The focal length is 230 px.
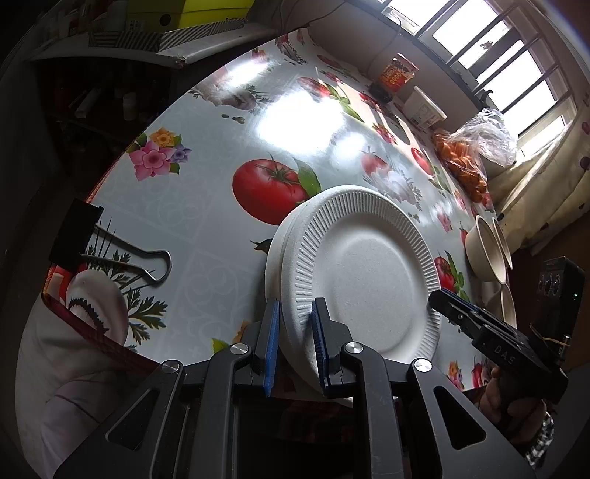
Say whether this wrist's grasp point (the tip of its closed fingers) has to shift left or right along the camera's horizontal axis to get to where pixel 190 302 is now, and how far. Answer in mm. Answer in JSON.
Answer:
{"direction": "left", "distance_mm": 62}

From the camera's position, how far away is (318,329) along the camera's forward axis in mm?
96

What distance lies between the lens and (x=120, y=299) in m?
0.105

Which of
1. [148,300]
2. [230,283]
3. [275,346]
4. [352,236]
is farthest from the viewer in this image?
[352,236]

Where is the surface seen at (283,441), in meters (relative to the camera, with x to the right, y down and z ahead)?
(-0.008, 0.149, 0.126)

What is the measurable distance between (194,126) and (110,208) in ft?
0.356

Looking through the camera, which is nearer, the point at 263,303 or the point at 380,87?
the point at 263,303

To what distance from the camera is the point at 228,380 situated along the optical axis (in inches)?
2.45

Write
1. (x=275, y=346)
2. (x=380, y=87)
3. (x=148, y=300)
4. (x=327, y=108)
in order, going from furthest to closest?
(x=380, y=87) > (x=327, y=108) > (x=148, y=300) > (x=275, y=346)

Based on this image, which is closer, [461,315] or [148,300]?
[148,300]

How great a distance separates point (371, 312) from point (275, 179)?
0.443 feet

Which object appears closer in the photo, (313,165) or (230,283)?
(230,283)

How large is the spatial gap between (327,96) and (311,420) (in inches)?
16.43

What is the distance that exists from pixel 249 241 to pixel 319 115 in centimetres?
21.6

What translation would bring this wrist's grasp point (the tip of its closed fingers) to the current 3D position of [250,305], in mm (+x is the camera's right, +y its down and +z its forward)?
(-27, 3, 10)

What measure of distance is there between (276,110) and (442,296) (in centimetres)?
26.9

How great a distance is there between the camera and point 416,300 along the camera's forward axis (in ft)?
0.611

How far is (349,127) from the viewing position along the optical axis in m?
0.289

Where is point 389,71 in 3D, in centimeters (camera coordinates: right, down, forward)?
(22.4, -41.0, 37.2)

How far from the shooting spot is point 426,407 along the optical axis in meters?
0.046

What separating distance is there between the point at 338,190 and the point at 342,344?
116 mm

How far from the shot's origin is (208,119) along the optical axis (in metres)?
0.186

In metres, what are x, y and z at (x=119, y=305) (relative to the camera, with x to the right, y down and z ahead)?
(-0.105, 0.035, 0.104)

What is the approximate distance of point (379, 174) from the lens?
269 millimetres

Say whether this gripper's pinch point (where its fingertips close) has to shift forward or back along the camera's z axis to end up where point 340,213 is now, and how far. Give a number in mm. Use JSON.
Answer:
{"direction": "forward", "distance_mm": 35}

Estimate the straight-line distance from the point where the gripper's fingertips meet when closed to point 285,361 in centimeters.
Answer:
3.9

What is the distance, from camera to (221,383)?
6.0 centimetres
